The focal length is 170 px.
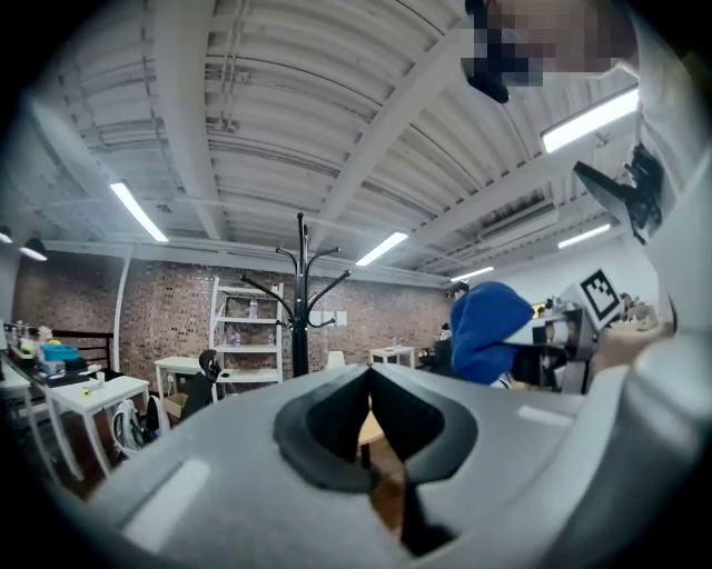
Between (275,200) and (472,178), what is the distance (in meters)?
2.467

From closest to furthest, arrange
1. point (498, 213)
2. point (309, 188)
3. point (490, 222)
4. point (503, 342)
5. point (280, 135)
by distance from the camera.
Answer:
point (503, 342)
point (280, 135)
point (309, 188)
point (498, 213)
point (490, 222)

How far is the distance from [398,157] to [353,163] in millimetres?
488

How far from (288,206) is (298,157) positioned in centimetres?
79.8

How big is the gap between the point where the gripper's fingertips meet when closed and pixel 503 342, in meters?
0.152

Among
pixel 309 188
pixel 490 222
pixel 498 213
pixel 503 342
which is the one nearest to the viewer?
pixel 503 342

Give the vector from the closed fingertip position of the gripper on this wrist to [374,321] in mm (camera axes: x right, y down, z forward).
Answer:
(223, 805, 3416)

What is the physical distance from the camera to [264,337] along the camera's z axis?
241.2 cm

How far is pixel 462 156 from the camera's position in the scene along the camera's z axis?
52.99 inches

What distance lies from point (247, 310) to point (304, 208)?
1.833m

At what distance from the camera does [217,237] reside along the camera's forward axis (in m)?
1.915

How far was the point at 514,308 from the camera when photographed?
5.81 inches

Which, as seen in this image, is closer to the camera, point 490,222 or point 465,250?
point 490,222

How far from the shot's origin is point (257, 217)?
2.162m

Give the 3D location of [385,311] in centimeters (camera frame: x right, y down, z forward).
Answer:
(49.6, 68.1, 374.4)

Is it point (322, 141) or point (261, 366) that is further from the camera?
point (261, 366)

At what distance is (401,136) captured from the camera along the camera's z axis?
120.5cm

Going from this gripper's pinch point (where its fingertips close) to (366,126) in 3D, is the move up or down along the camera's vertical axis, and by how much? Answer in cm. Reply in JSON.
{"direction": "up", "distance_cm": 136.8}

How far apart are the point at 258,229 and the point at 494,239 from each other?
13.028 ft

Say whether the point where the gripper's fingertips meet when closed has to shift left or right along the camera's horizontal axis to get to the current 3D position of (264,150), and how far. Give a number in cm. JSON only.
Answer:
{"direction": "left", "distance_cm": 94.6}

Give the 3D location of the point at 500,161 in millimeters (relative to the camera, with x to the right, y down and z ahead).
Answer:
(1521, -1346, 1309)

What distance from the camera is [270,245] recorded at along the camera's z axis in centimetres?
300.5

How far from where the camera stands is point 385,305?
379.1cm

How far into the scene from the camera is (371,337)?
3385mm

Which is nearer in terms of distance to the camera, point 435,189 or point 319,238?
point 435,189

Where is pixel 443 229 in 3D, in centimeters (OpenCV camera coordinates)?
(119.0, -78.5, 230.9)

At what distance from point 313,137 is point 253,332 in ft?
9.012
